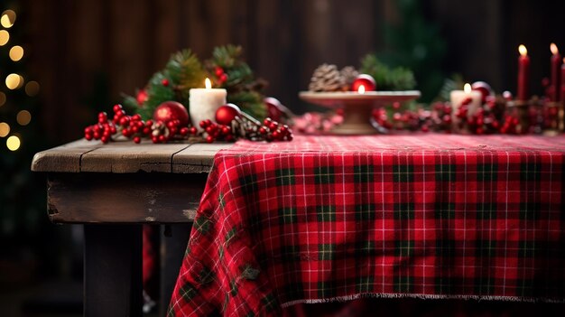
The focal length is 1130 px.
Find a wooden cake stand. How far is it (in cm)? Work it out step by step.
Position in the image: (357, 107)
Endpoints: (302, 99), (419, 96)
Size in the image = √((419 - 302)² + (99 - 96)²) = 117 px
Physical size ≈ 26.0 cm
Depth = focal length × physical size / size in the image = 1130 × 26.0 / 117 = 251.1 cm
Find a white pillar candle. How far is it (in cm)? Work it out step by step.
Position in the image: (205, 103)
Endpoints: (192, 125), (215, 88)
Size in the image = √((215 - 192)² + (125 - 88)²) = 44 px
Physical size ≈ 8.9 cm
Depth = focal length × physical size / size in the image = 1130 × 8.9 / 44 = 228.6 cm
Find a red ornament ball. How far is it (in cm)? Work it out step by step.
Position in the image: (171, 113)
Endpoints: (155, 110), (188, 116)
Size in the image = √((188 - 155)² + (116 - 110)²) = 34 px
Physical size ≈ 6.8 cm
Depth = focal length × physical size / size in the image = 1130 × 6.8 / 34 = 226.0 cm
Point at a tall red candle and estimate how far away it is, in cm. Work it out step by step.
Position in the image: (555, 73)
Endpoints: (554, 43), (555, 100)
Size in the image = √((555 - 554)² + (100 - 43)²) = 57 px
Physical size ≈ 13.3 cm
Depth = focal length × physical size / size in the image = 1130 × 13.3 / 57 = 263.7 cm
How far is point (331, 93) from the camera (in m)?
2.49
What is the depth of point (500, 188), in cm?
198.5
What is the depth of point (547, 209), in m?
1.98
